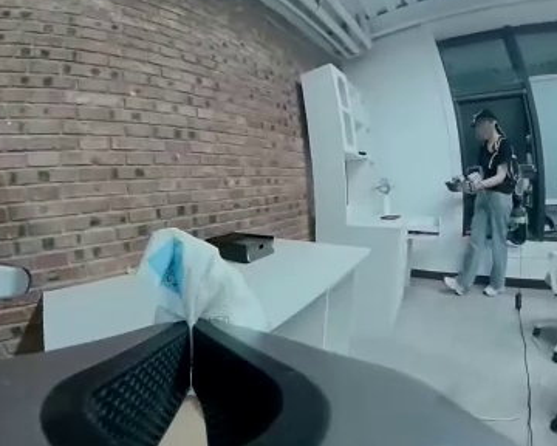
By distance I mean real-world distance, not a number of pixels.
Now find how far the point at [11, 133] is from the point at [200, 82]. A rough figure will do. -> 87 centimetres
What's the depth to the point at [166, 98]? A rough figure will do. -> 86 centimetres
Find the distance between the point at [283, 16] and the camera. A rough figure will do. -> 166 centimetres
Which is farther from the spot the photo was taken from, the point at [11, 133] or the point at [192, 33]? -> the point at [192, 33]
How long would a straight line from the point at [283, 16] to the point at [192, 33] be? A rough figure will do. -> 118 centimetres
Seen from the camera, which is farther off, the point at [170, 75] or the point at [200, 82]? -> the point at [200, 82]
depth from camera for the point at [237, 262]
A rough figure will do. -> 96 centimetres
